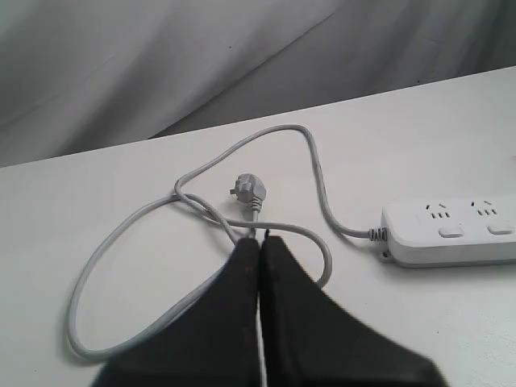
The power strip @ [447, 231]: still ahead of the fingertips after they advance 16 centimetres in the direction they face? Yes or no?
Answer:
Yes.
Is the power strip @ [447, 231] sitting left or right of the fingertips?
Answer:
Right.
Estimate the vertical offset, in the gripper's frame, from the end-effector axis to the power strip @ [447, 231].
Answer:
Down by 9.7 centimetres.
